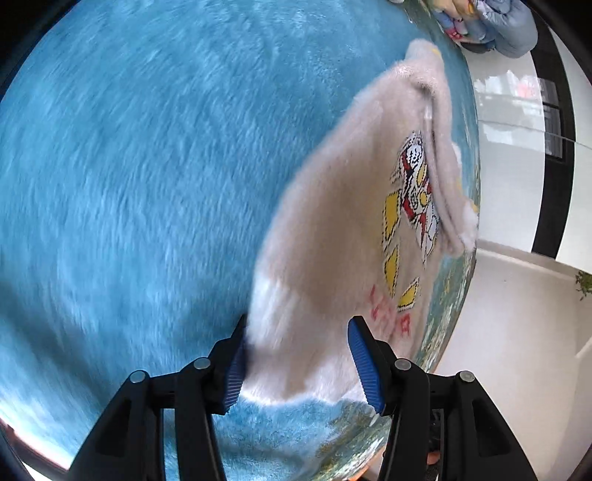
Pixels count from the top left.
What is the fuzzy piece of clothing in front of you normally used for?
It is normally worn on the body to keep someone warm.

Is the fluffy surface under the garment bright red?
No, the fluffy surface under the garment is blue.

hey which is further back, the point at (489, 317) or the point at (249, 187)
The point at (489, 317)

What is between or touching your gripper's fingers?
The edge of a pale fuzzy garment

For the blue carpet at pixel (130, 185) and the point at (177, 360), whose distance to the camera is larger?
The point at (177, 360)

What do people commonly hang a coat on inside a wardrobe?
A coat hanger

